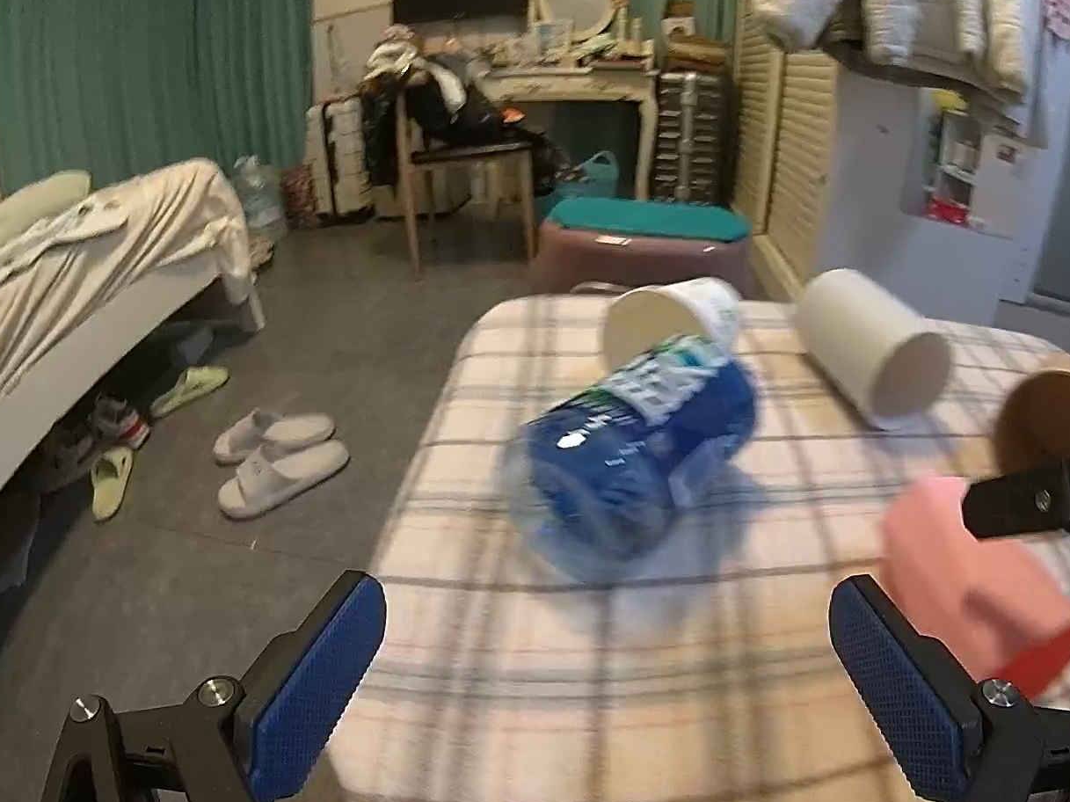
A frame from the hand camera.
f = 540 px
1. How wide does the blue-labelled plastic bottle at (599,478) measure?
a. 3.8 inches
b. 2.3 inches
b
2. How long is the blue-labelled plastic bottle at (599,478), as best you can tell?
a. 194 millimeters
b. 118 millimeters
b
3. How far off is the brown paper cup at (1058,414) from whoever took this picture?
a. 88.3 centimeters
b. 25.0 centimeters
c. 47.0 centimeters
b
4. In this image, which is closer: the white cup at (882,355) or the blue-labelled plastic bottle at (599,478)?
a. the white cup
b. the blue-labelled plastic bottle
b
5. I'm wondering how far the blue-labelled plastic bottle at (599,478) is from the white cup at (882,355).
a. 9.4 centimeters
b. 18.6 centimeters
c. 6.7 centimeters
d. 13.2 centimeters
b
